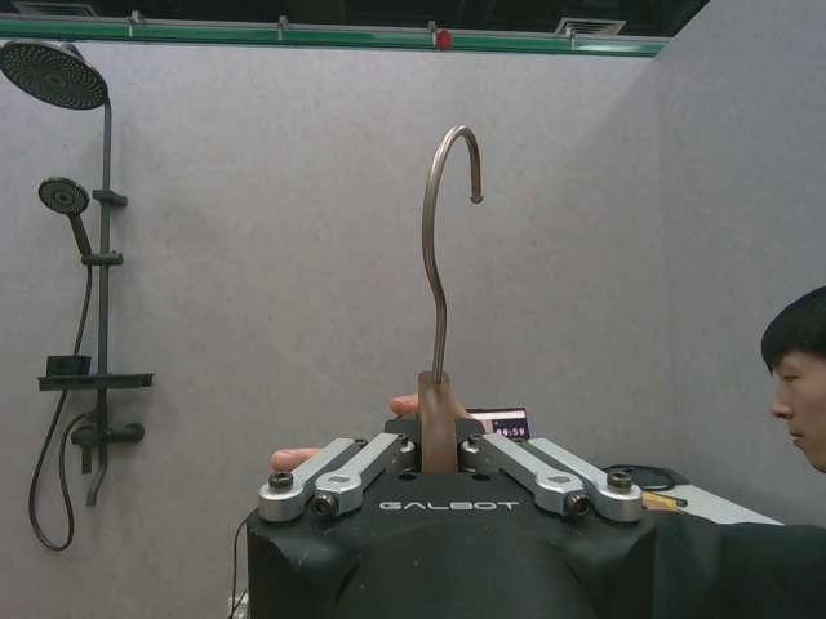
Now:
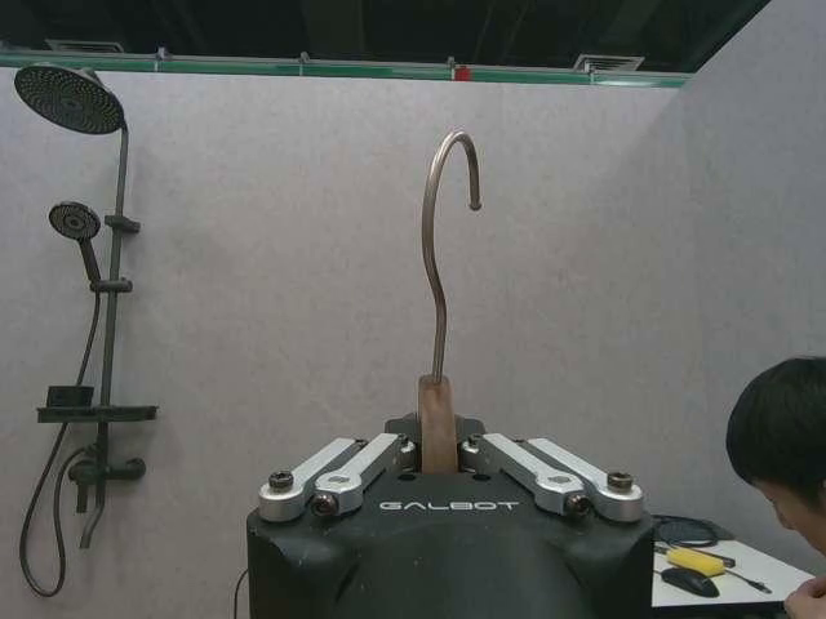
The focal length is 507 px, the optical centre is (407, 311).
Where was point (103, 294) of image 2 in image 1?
[95, 267]
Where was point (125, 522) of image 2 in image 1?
[128, 482]
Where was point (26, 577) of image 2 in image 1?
[36, 533]
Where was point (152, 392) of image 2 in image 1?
[147, 360]
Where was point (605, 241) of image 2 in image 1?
[579, 210]
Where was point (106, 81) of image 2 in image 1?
[87, 55]
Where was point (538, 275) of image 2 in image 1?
[515, 243]
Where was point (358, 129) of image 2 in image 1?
[339, 101]
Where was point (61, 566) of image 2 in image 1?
[69, 523]
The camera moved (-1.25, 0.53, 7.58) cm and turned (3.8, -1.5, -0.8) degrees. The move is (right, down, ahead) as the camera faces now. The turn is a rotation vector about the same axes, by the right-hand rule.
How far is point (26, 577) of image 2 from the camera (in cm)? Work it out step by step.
Same point in image 1: (36, 533)
Lens distortion: small
With the camera's turn undone = (36, 533) rotated by (-3.8, 1.5, 0.8) degrees = (42, 564)
Shift in x = 42 − 26 = 16 px
Pixels from centre = 42 − 407 = -365 px
Depth = (focal length × move right − pixels from centre × move ahead) / shift = (507 × (-1.25) − (-365) × 7.58) / 16 = (-633.75 − (-2766.7)) / 16 = 2132.95 / 16 = 133.3 cm
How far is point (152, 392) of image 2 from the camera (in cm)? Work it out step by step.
Same point in image 1: (147, 360)
Lens distortion: small
With the camera's turn undone = (147, 360) rotated by (-3.8, 1.5, 0.8) degrees = (161, 390)
Shift in x = 161 − 152 = 9 px, too small to triangulate
Depth ≈ 145.9 cm
